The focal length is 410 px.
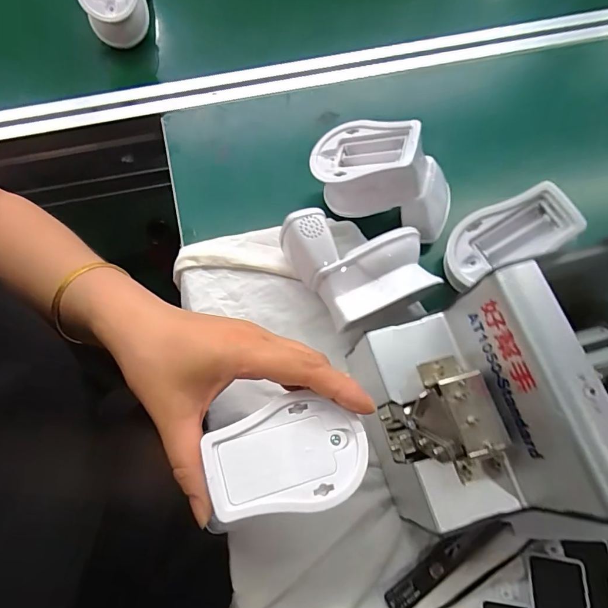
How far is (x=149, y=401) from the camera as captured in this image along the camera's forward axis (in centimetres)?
22.4

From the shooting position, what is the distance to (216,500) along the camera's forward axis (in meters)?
0.206

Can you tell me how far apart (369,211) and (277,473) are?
0.242 m

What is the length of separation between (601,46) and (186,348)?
23.22 inches

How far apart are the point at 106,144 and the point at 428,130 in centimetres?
42.4

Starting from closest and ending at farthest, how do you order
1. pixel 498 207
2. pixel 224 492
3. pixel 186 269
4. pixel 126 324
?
1. pixel 224 492
2. pixel 126 324
3. pixel 498 207
4. pixel 186 269

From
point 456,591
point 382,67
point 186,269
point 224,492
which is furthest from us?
point 382,67

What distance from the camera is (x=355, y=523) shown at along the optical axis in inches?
11.84

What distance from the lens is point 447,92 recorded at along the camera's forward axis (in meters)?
0.530

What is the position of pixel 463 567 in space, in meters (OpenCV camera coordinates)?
(0.110, 0.185, 0.295)

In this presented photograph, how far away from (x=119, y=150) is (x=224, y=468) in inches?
15.41

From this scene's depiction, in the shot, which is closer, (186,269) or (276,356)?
(276,356)

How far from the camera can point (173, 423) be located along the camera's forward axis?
22.1 centimetres

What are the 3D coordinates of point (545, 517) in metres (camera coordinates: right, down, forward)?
(0.167, 0.149, 0.300)

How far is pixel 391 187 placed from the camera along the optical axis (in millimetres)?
338

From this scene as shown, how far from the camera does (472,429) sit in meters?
0.238

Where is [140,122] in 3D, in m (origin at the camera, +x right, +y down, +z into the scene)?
(-0.173, -0.189, 0.420)

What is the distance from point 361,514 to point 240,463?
0.440ft

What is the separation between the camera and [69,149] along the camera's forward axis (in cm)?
43.8

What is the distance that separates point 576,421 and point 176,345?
204mm

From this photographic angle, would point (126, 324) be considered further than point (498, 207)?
No

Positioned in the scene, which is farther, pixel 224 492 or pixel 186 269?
pixel 186 269

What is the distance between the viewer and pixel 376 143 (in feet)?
1.144
